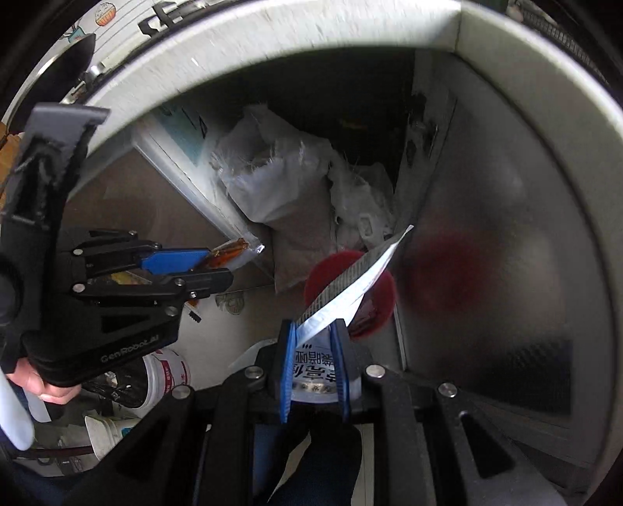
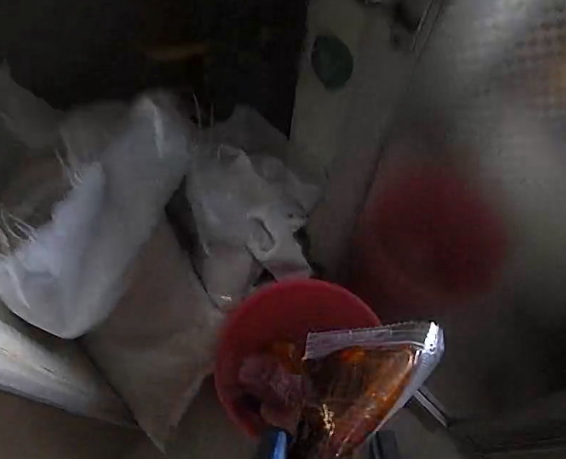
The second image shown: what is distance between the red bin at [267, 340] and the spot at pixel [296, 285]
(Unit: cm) 12.7
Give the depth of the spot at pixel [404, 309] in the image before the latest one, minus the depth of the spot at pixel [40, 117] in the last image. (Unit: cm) 32.5
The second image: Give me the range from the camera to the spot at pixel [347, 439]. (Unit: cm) 10.4
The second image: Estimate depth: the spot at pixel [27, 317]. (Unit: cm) 28.8
